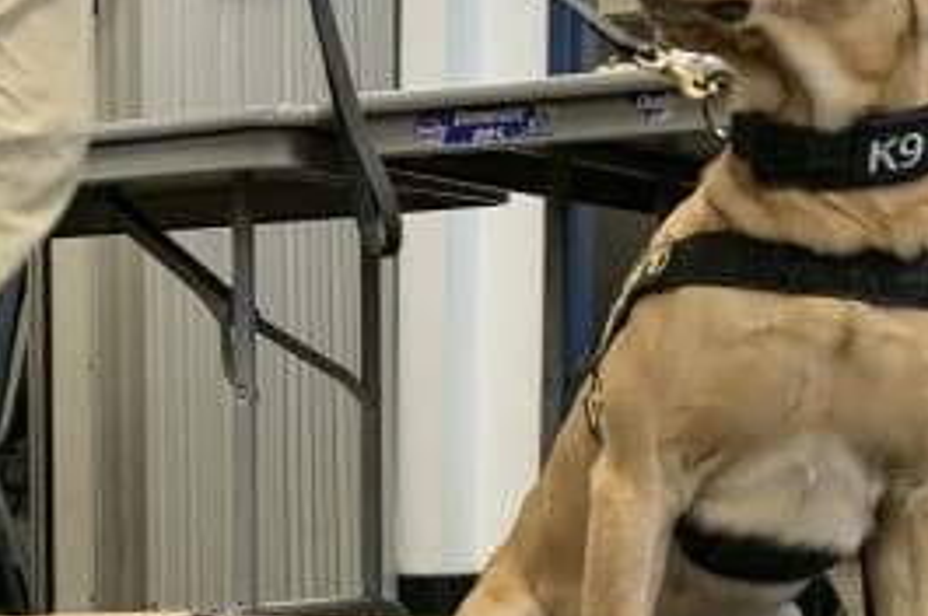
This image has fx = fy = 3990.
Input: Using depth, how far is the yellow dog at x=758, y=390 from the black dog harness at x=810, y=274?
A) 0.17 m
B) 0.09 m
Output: B
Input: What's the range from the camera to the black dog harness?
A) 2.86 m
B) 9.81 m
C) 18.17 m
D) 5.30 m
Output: A
